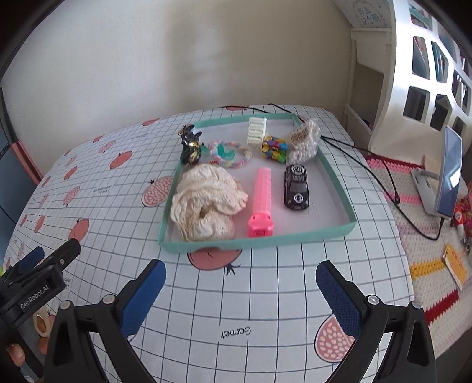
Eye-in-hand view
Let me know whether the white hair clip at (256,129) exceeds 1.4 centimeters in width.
Yep.
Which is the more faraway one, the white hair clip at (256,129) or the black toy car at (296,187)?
The white hair clip.
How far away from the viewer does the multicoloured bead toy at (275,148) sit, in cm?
27.1 centimeters.
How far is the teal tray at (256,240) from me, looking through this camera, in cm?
18.3 centimeters.
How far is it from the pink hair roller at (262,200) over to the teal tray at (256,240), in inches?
2.0 inches.
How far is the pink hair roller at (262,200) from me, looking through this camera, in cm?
20.9 centimeters.
